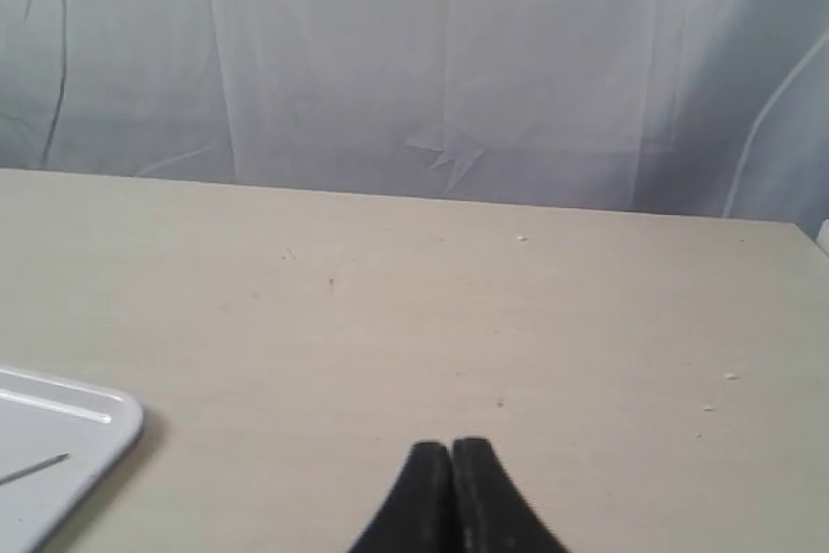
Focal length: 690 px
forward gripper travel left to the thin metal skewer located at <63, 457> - 0.212 meters.
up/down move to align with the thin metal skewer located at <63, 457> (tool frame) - Down 0.125 meters.
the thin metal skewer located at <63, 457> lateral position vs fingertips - Left 0.197 meters.
